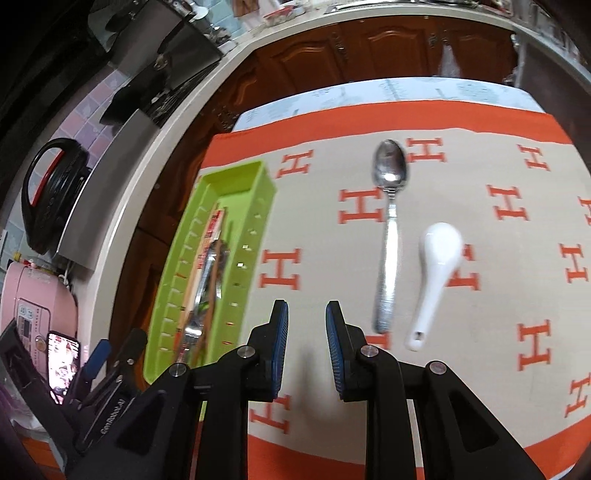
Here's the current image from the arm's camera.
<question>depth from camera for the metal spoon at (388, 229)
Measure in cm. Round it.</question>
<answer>21 cm</answer>
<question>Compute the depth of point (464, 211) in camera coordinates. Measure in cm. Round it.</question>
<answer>19 cm</answer>
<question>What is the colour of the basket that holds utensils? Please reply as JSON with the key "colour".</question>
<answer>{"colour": "green"}</answer>
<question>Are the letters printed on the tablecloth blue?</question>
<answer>No, they are orange-red.</answer>
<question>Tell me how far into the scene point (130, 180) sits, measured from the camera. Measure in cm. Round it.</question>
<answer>34 cm</answer>
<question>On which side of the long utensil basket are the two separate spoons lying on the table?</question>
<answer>To its right.</answer>
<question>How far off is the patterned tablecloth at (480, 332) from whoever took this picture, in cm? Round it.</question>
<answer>14 cm</answer>
